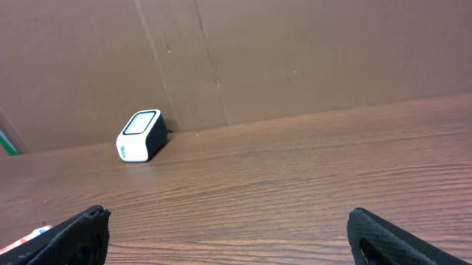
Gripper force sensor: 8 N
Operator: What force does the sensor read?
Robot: The gripper force sensor reads 8 N.
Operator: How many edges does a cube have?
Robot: Twelve edges
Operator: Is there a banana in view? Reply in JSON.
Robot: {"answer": "no"}
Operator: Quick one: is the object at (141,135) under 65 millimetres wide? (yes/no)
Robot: No
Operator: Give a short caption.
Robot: Gripper view of a wooden tabletop
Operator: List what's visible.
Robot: Wooden table, white and black device, grey backdrop, dark gripper fingers, partly seen items at left edge
